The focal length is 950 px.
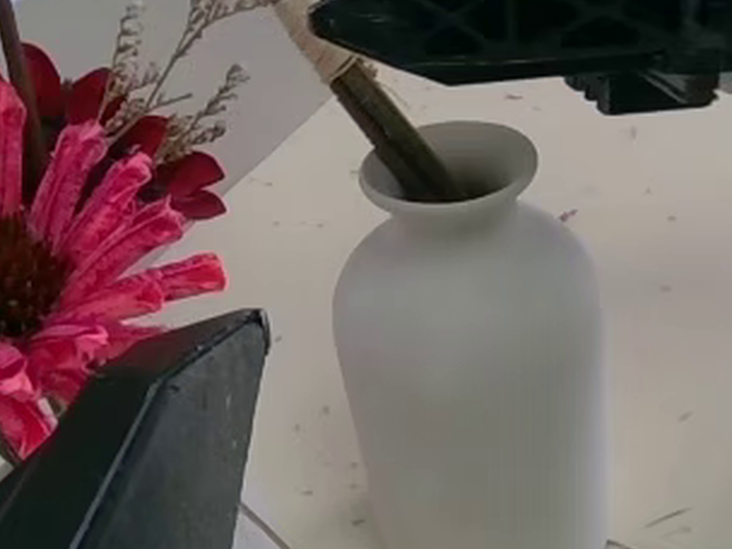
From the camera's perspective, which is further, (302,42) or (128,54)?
(302,42)

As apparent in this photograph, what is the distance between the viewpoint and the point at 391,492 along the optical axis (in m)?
0.275

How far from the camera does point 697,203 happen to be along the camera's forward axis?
46.1cm

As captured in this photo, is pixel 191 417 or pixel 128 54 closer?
pixel 191 417

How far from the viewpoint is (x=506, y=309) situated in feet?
0.760

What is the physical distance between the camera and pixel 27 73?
140 millimetres

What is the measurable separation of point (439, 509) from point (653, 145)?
0.319m

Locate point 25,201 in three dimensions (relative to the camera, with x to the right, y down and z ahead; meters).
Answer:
(-0.047, -0.010, 0.138)

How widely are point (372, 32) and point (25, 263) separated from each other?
0.306ft

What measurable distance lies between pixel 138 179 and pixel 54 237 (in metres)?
0.014

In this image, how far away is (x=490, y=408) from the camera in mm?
244

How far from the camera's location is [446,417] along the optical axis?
24.7cm

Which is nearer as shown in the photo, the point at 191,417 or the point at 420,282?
the point at 191,417

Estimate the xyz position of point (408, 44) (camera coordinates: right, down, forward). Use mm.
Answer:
(9, -47, 196)

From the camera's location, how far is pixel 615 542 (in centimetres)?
30.1

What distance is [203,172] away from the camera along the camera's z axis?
0.517 feet

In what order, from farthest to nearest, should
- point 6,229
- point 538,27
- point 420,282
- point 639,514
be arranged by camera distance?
point 639,514 > point 420,282 > point 538,27 > point 6,229

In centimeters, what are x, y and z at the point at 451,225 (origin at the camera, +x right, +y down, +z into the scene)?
(2.1, -1.2, 22.6)

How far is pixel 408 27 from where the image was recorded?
0.192 m

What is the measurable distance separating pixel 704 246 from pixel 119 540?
0.401 meters

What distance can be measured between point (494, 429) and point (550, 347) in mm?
27

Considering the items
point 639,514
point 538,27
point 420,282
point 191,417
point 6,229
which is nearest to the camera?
point 191,417

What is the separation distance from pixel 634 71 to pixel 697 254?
232 mm
